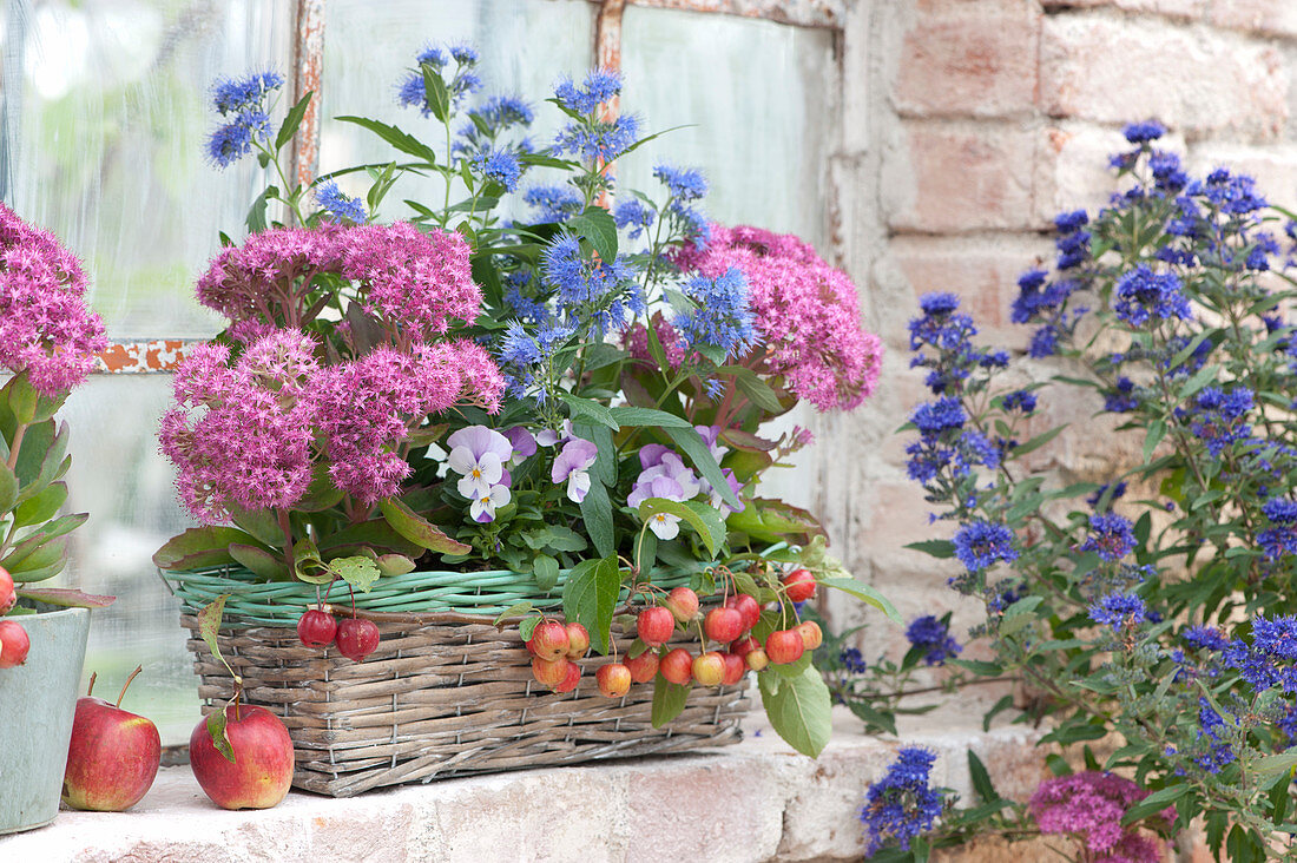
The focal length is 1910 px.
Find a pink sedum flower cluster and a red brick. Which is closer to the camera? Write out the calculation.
Pink sedum flower cluster: at (355, 258), depth ≈ 99.7 cm
Red brick: at (1163, 76), depth ≈ 137.6 cm
Depths: 99.7 < 137.6
Answer: pink sedum flower cluster
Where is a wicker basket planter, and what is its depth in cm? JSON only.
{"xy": [428, 690], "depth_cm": 104.7}
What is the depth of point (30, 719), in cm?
94.4
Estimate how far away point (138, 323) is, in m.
1.13
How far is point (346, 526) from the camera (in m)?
1.04
